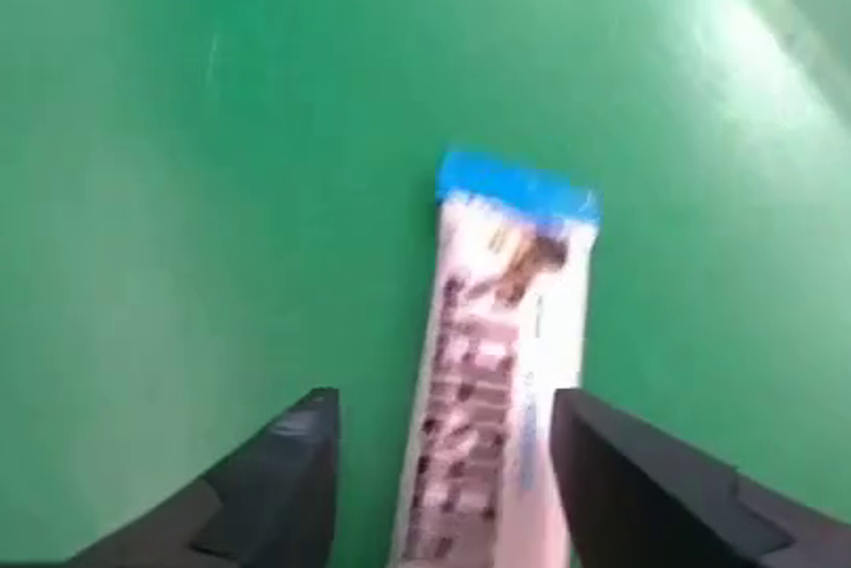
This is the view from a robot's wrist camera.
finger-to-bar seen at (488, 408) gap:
13mm
